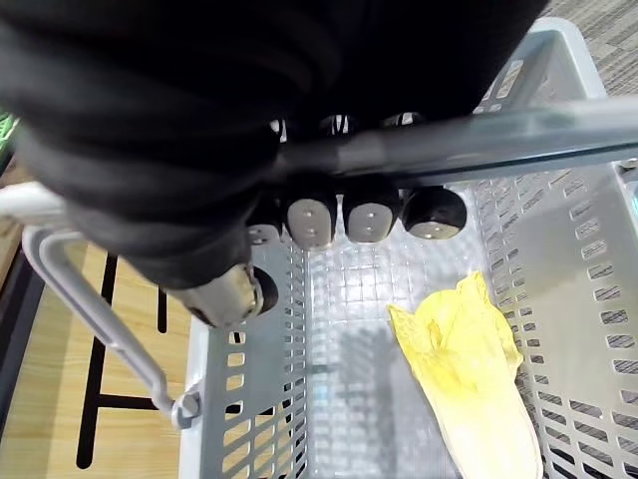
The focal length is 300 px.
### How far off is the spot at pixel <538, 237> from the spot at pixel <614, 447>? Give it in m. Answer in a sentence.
A straight line from the spot at pixel <614, 447> to the spot at pixel <538, 237> would be 0.136m long.

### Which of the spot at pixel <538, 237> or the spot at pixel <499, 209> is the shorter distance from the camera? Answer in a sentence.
Between the spot at pixel <538, 237> and the spot at pixel <499, 209>, the lens is nearest to the spot at pixel <538, 237>.

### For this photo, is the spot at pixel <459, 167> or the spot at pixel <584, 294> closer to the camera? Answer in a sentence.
In the depth comparison of the spot at pixel <459, 167> and the spot at pixel <584, 294>, the closer one is the spot at pixel <459, 167>.

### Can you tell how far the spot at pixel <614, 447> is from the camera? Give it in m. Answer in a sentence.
The spot at pixel <614, 447> appears at a camera distance of 0.169m.

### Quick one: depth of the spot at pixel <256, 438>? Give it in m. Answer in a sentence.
From the lens, the spot at pixel <256, 438> is about 0.212m away.

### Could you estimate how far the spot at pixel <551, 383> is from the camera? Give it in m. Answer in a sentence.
The spot at pixel <551, 383> is at a depth of 0.223m.

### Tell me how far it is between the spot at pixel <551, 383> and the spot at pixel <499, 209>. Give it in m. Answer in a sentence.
The actual distance between the spot at pixel <551, 383> and the spot at pixel <499, 209> is close to 0.145m.

